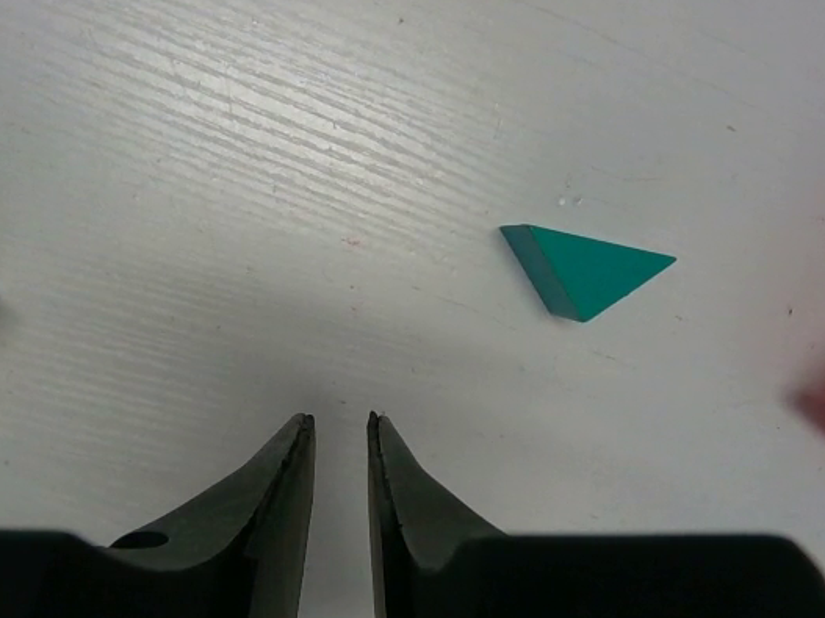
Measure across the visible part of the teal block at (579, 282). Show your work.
Physical size: about 2.4 cm
Opposite edges: (572, 318), (589, 238)
Size in pixels = sqrt((589 - 572)^2 + (318 - 238)^2) = 82 px
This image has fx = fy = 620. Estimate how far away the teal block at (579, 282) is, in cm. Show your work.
Distance = focal length * physical size / size in pixels = 620 * 2.4 / 82 = 18.1 cm
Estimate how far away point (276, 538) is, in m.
0.086
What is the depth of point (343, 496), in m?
0.212
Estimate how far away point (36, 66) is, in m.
0.176
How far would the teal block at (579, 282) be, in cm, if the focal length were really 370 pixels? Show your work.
Distance = focal length * physical size / size in pixels = 370 * 2.4 / 82 = 10.8 cm
